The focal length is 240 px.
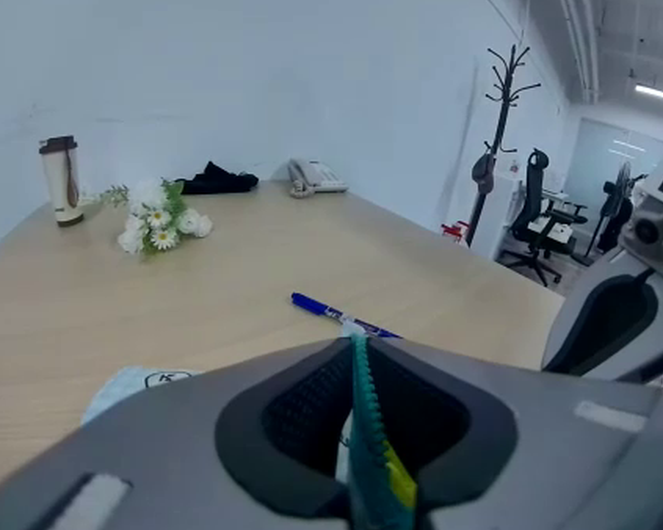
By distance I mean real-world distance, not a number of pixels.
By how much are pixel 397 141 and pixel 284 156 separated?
61.1 centimetres

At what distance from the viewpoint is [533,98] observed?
1598 mm

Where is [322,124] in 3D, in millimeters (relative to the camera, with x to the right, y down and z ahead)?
(-49, -547, 829)

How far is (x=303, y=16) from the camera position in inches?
22.27

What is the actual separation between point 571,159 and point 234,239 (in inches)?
223.99

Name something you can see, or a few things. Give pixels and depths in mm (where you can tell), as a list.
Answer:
- tumbler (60, 177)
- telephone (317, 177): 742 mm

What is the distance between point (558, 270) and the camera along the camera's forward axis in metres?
1.985

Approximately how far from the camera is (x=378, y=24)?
27.19 inches

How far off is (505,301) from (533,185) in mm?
2119

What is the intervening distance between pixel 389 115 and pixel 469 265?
0.908 metres

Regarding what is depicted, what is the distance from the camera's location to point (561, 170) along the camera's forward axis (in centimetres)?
290.1

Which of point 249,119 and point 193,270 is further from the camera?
point 249,119

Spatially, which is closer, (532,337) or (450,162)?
(532,337)

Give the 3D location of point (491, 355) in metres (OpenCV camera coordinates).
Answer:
(0.181, 0.112, 0.235)

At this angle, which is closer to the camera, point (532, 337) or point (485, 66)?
point (532, 337)

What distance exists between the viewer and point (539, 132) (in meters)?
2.015

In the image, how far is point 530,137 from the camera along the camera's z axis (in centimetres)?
185.8

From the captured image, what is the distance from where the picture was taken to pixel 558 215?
1.580 metres
